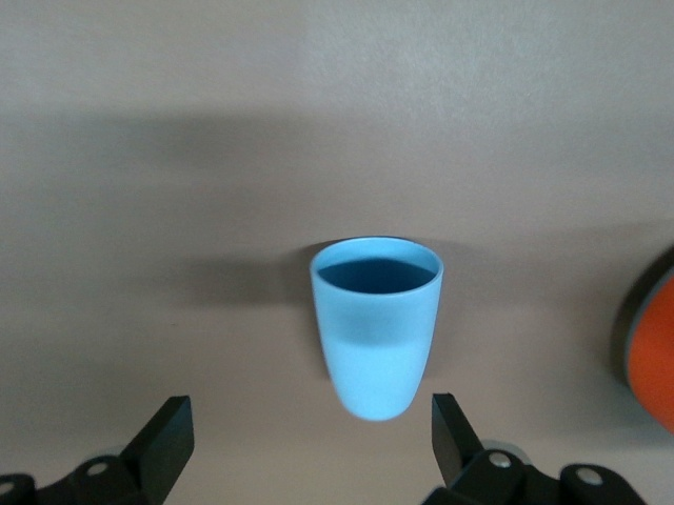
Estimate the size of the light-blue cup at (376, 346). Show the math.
Physical span ≈ 12.1 cm
Opposite edges: (376, 237), (376, 420)
Span in the image = 420 - 237 = 183 px
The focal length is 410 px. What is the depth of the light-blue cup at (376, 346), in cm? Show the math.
Depth = focal length · physical span / span in the image = 410 · 12.1 / 183 = 27.1 cm
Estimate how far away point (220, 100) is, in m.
0.240
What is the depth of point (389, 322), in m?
0.227
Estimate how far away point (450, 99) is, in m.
0.243
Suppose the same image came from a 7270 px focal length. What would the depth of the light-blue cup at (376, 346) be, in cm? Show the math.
Depth = focal length · physical span / span in the image = 7270 · 12.1 / 183 = 480.7 cm
